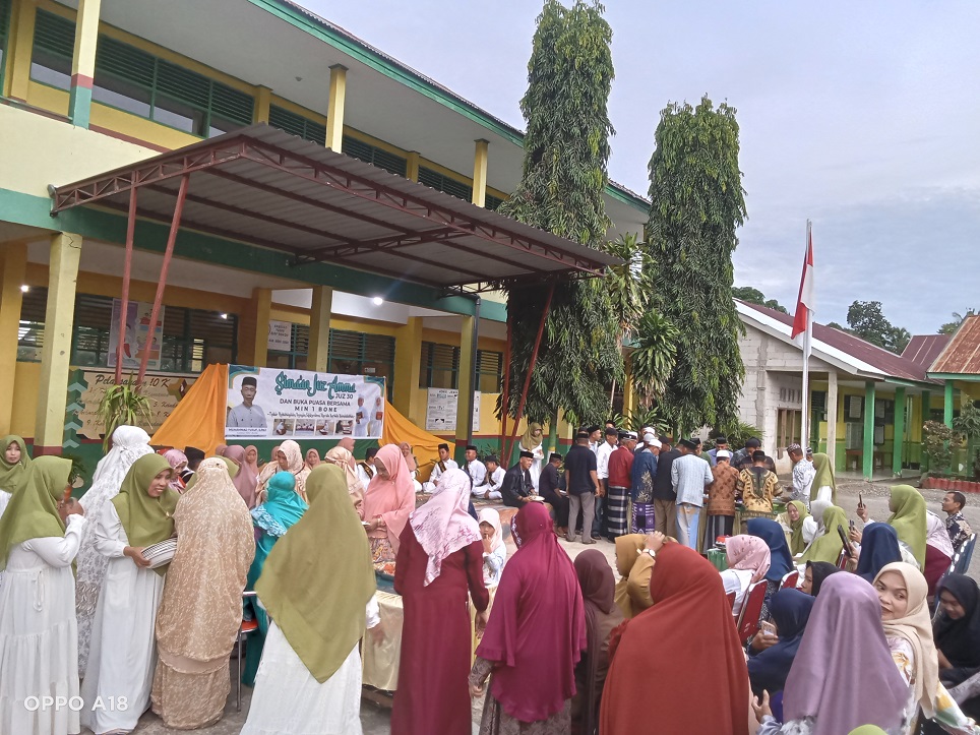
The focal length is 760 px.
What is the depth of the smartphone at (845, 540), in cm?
400.0
